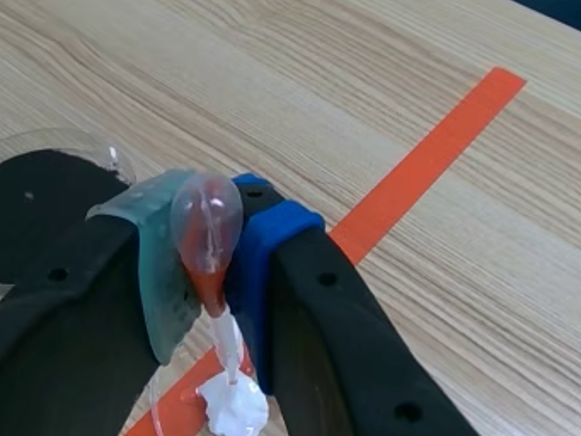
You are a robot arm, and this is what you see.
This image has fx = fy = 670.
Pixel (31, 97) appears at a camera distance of 0.351 m.
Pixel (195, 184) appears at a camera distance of 0.106 m.
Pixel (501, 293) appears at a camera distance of 0.292 m.
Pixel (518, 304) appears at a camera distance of 0.290 m.
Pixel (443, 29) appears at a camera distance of 0.397 m.
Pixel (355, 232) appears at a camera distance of 0.307 m.
